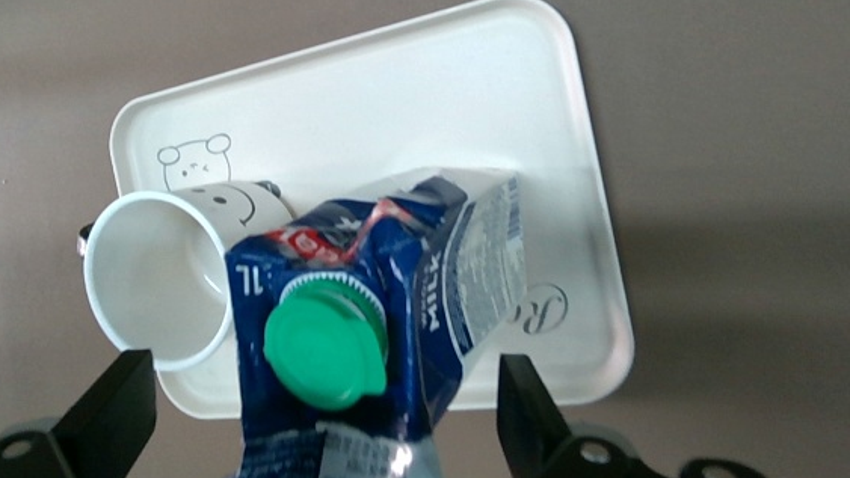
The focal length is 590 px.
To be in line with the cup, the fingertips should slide 11.9 cm to the left.
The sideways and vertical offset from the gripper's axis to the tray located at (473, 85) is 6.9 cm to the right and 8.0 cm up.
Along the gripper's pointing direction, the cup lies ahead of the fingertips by 19.3 cm.
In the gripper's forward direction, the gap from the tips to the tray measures 17.1 cm.
